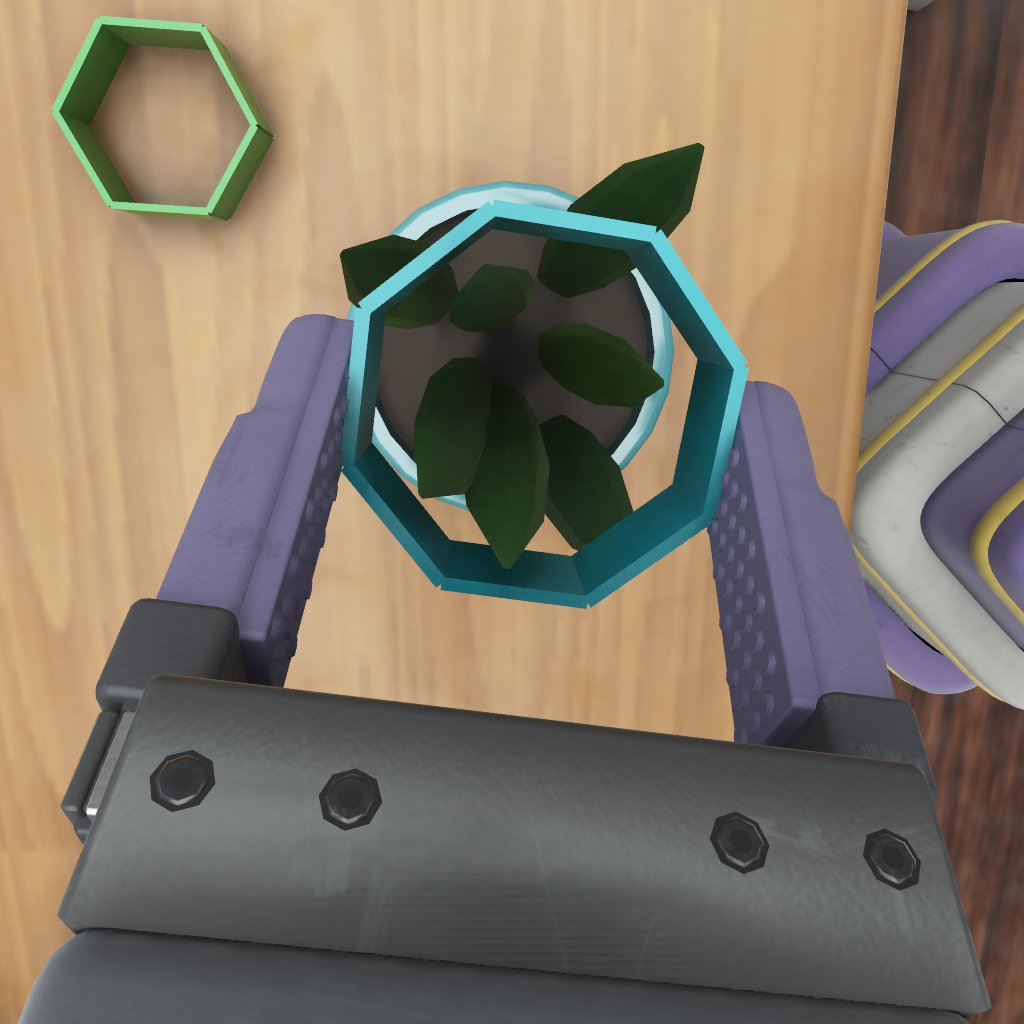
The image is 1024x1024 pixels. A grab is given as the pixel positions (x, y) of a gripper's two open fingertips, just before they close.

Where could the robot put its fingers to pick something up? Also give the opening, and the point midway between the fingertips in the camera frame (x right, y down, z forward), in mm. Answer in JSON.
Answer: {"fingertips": [[127, 249], [226, 0]], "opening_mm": 82, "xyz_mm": [-106, -120, 258]}

